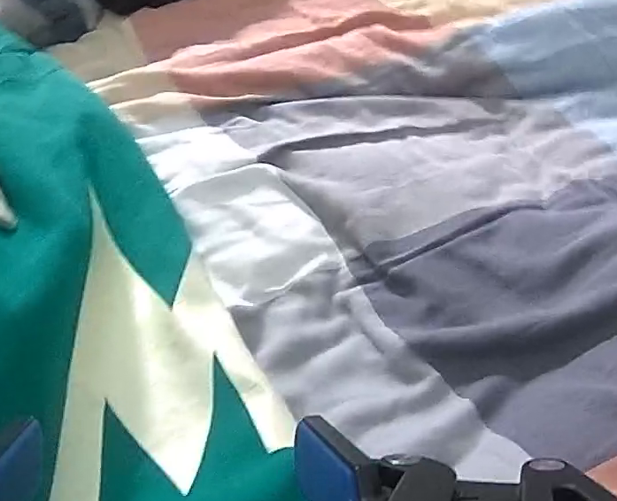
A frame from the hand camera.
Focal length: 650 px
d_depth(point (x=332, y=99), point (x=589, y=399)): 17.7 cm.
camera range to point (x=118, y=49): 46.1 cm.
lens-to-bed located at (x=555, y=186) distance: 30.3 cm.
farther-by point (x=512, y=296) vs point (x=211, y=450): 3.7 cm.
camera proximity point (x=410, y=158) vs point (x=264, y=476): Point (x=264, y=476).
